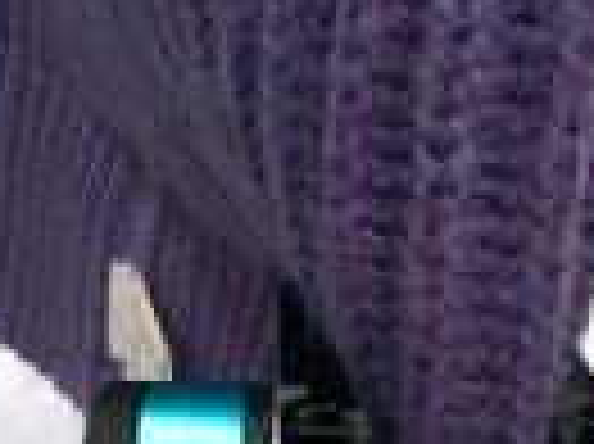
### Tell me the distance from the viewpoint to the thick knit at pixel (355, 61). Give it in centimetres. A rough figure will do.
approx. 8 centimetres

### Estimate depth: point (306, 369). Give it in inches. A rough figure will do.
approx. 4 inches

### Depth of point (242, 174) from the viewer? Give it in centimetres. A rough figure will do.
approx. 9 centimetres

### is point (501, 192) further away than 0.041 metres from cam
yes

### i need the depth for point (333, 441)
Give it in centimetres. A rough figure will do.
approx. 8 centimetres

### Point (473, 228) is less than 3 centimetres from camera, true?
no

